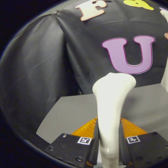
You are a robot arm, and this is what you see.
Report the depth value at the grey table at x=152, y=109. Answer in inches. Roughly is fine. Around 6 inches
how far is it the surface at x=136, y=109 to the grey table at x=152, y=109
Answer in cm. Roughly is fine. Around 6 centimeters
